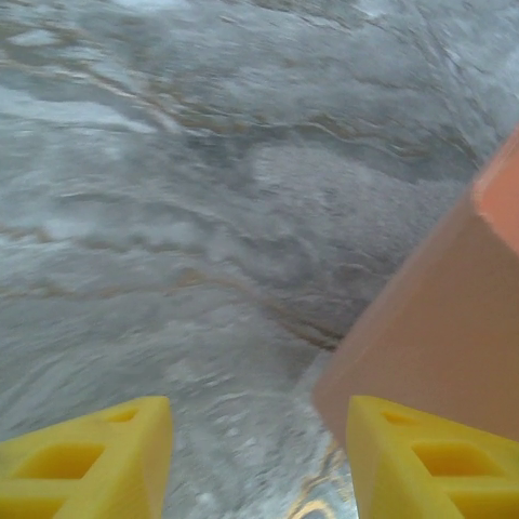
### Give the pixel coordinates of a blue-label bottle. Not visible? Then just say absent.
absent

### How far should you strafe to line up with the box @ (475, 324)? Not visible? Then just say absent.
1.7 inches to the right

